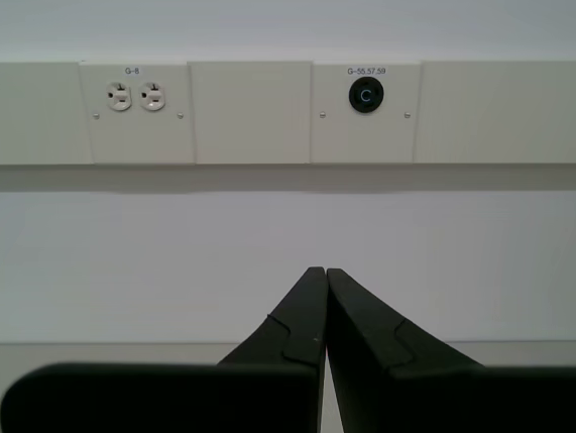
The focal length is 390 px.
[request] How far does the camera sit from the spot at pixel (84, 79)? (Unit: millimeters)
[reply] Approx. 472 mm.
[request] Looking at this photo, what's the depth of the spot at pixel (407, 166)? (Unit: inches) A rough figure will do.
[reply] Approx. 22 in.
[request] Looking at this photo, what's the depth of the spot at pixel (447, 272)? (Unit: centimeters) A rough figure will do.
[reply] Approx. 60 cm.
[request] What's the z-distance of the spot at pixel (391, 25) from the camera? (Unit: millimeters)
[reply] Approx. 488 mm.
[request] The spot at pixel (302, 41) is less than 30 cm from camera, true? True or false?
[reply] False.
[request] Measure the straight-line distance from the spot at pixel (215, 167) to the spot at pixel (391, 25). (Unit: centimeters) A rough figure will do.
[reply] Approx. 29 cm.
